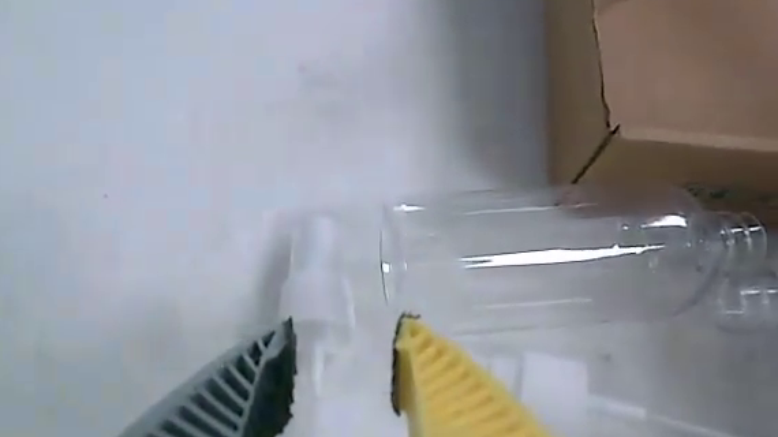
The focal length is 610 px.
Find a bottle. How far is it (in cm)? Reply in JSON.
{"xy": [485, 260], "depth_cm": 22.1}
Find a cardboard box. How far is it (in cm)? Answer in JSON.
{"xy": [664, 79], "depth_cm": 25.8}
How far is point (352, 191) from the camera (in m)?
0.237
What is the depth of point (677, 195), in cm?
22.0
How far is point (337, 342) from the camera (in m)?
0.206
